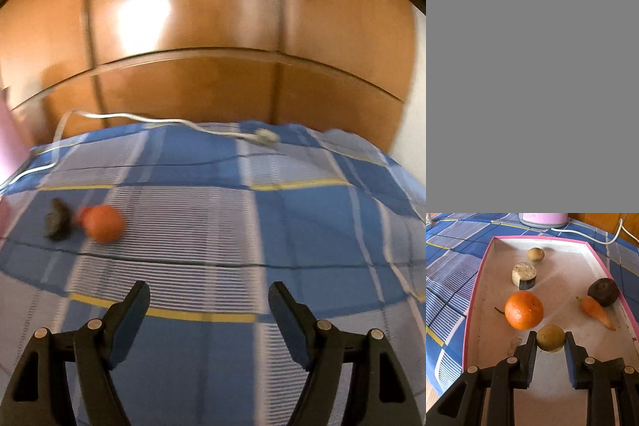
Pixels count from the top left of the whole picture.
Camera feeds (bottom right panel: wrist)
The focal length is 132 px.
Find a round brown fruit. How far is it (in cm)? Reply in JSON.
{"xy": [550, 337], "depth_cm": 10.1}
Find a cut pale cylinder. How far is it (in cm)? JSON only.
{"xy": [524, 276], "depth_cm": 16.2}
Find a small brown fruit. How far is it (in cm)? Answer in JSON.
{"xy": [536, 254], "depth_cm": 20.2}
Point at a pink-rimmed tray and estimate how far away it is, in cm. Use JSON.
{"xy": [474, 301], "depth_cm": 12.7}
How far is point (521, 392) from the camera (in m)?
0.10
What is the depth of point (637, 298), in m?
0.23
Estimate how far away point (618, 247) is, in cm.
35.1
